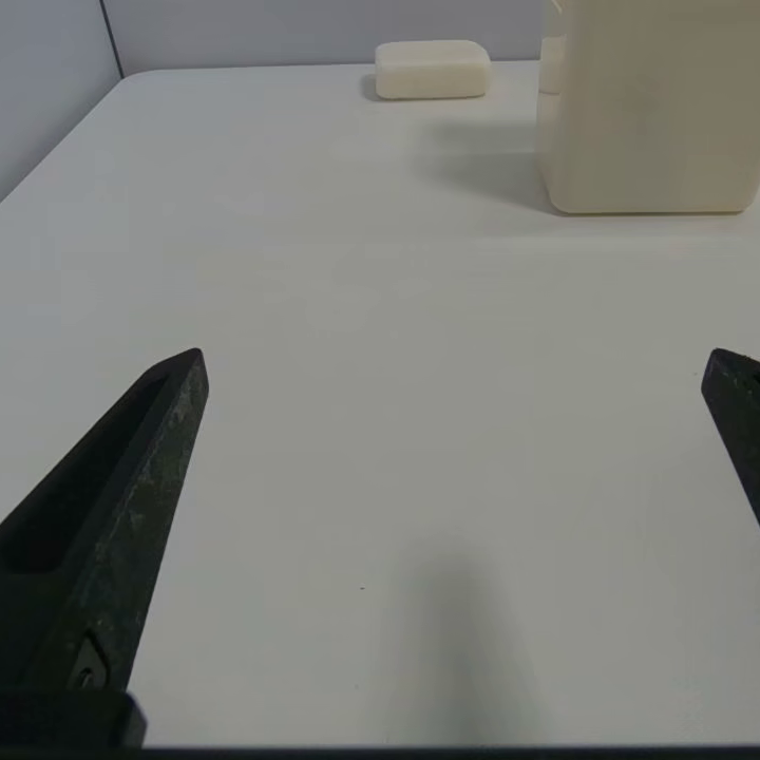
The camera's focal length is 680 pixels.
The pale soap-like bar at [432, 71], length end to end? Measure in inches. It measures roughly 3.4 inches.
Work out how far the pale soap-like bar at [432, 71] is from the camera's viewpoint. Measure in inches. Depth: 19.7 inches.
